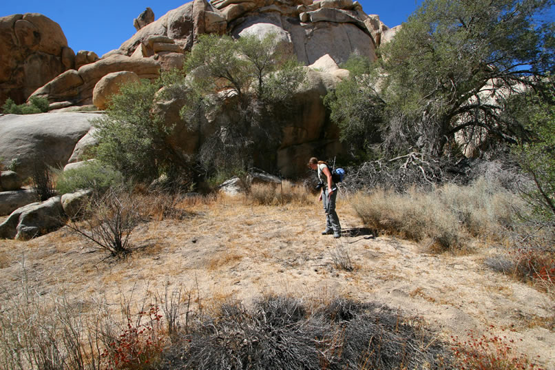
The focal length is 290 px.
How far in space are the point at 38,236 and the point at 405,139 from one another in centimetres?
1086

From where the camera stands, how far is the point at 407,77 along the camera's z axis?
961 centimetres

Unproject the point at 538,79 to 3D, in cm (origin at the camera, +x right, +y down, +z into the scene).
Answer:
(777, -314, 852)

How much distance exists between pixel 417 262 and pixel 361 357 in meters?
2.68

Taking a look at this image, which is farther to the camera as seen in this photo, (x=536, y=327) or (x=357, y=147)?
(x=357, y=147)

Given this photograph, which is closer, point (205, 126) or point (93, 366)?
point (93, 366)

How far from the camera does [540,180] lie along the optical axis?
3.77 metres

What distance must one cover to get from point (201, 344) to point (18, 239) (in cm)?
699

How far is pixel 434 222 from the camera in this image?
5199 millimetres

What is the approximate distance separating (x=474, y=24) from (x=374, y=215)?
23.7ft

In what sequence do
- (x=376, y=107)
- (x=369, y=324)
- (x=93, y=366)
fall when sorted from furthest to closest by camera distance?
(x=376, y=107), (x=369, y=324), (x=93, y=366)

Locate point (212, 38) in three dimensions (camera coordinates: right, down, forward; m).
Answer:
(-2.59, -5.82, 11.38)

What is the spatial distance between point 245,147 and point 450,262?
28.5 ft

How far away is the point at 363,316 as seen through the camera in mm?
2670

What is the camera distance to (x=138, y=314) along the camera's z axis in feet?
10.3

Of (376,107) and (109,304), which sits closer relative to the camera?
(109,304)

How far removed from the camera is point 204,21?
21.5 metres

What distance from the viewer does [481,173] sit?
7891mm

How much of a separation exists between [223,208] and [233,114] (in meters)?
4.85

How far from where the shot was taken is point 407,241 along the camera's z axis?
5.39 metres

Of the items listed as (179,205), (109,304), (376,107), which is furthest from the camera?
(376,107)

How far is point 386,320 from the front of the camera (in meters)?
2.61

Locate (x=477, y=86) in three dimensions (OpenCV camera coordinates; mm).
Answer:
(6147, -3026, 8781)
